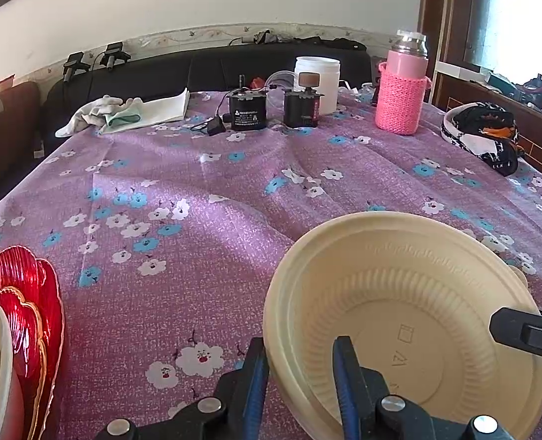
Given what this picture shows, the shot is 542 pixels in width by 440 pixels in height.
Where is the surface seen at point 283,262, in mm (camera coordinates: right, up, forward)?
(5, -19, 138)

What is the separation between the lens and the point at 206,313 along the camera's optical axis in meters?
0.179

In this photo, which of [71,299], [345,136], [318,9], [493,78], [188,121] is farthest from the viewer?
[318,9]

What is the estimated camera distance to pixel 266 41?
1478mm

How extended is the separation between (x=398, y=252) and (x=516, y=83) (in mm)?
1520

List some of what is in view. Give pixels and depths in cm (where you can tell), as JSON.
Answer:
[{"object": "cream bowl", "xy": [407, 328], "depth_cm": 15.5}, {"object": "glossy red ridged plate", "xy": [35, 309]}, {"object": "woven purple floral cloth", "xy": [212, 229], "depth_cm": 24.5}]

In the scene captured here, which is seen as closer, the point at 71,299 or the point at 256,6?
the point at 71,299

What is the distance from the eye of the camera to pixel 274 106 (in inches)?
19.66

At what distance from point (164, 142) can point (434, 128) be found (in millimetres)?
487

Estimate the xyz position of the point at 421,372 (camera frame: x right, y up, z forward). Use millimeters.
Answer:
(81, -80, 135)

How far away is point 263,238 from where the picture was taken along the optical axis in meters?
0.217

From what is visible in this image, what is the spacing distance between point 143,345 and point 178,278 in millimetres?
57

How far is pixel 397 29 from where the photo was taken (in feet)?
5.179

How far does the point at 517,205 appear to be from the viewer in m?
0.307

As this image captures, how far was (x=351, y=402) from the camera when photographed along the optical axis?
7.3 cm

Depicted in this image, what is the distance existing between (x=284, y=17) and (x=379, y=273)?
1.782 meters

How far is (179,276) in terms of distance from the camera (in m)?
0.206

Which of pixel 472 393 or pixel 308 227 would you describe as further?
pixel 308 227
